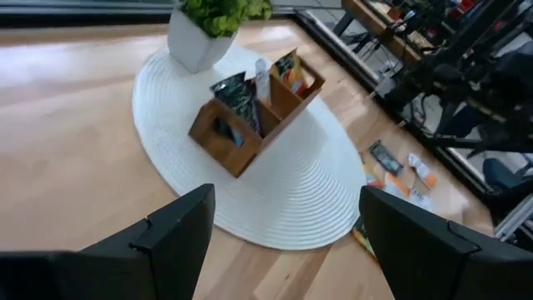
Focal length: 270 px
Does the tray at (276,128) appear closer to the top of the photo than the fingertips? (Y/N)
Y
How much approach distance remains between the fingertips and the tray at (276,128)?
22.6 centimeters
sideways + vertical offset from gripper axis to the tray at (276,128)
left: 0.1 centimeters, down: 3.0 centimeters
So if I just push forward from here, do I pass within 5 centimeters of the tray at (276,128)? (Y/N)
Y
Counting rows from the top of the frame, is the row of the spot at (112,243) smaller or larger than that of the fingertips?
larger
